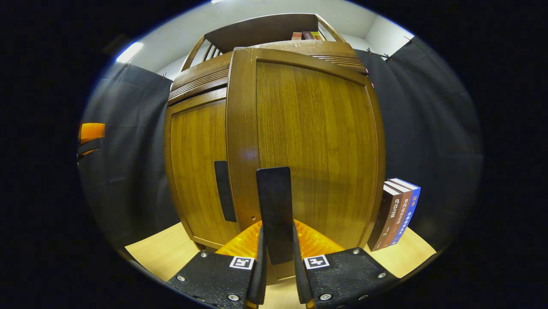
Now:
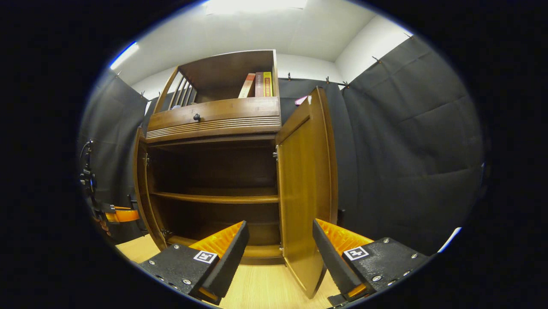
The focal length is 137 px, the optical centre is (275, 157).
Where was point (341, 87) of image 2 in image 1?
[383, 59]
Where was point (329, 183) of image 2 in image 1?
moved
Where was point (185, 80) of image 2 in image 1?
[215, 47]
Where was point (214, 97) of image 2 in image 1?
hidden
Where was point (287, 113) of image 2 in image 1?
hidden
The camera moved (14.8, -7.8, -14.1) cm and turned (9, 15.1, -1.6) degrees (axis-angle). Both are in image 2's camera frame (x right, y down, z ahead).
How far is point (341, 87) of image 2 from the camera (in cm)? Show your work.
Same point in image 1: (383, 59)
Lens distortion: too large to triangulate
Estimated depth ≈ 119.6 cm
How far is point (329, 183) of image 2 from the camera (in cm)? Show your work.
Same point in image 1: it moved, so can't triangulate
Estimated depth ≈ 14.8 cm
